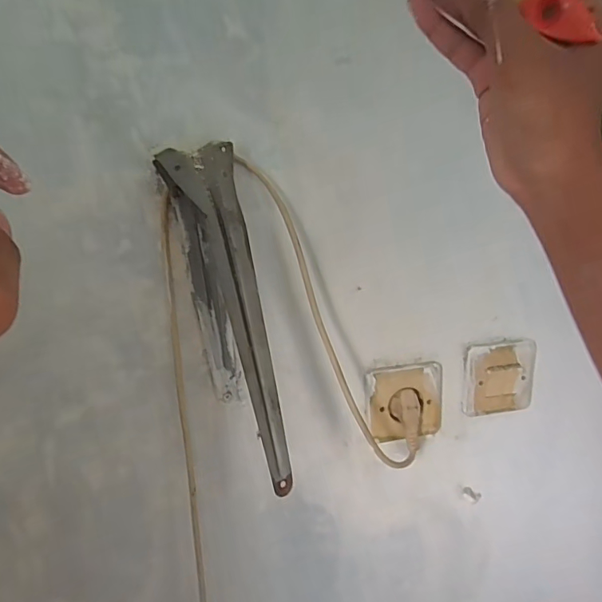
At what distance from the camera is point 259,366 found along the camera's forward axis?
354 millimetres

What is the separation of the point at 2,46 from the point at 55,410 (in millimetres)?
294

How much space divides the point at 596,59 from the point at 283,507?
45.3 cm

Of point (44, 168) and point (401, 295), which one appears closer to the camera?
point (44, 168)

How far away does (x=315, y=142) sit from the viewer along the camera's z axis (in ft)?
1.37

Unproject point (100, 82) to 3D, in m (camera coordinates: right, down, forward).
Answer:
(-0.158, -0.173, 0.366)

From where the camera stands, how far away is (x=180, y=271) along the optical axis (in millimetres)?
410

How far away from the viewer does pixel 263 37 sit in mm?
388

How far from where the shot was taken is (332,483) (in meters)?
0.49

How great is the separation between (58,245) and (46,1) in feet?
0.60

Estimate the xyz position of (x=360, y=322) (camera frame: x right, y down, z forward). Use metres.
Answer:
(0.059, 0.021, 0.460)

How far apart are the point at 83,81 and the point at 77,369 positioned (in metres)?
0.24

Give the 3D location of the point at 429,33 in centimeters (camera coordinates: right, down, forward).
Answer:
(7.8, -16.2, 28.0)

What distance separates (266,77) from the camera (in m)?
0.40

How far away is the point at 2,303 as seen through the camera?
179mm

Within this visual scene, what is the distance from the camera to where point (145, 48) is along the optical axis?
36.8 cm

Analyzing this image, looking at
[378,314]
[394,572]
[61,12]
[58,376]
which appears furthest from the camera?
[394,572]

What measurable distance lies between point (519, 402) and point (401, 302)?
18.2 centimetres

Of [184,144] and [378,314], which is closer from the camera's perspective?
[184,144]

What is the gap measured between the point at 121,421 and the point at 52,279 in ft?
0.47

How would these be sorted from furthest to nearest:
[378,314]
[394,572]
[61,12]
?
[394,572]
[378,314]
[61,12]

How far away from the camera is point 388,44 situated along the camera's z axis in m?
0.40
